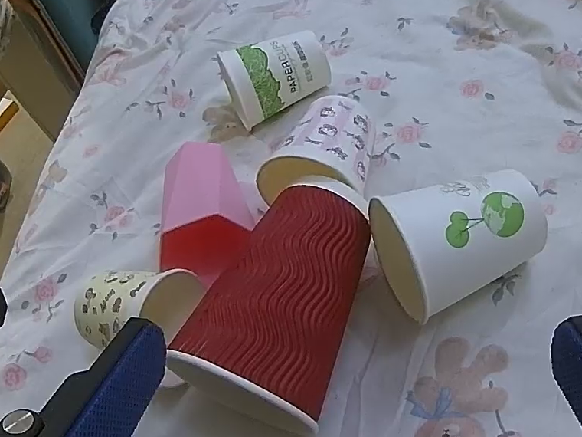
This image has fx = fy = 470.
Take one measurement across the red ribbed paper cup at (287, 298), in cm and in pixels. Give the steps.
Real span ≈ 6.9 cm
Edges: (217, 278), (348, 316)
Span in pixels = sqrt((348 - 217)^2 + (316 - 278)^2) = 136 px
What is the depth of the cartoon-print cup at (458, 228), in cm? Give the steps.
Real span ≈ 5.7 cm
Edges: (449, 182), (472, 292)
Span in pixels = sqrt((472 - 449)^2 + (292 - 182)^2) = 112 px
Distance from the camera = focal length * real span / span in pixels = 470 * 5.7 / 112 = 23.9 cm
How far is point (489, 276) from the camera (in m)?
0.234
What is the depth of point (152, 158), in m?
0.398
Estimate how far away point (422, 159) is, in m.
0.333
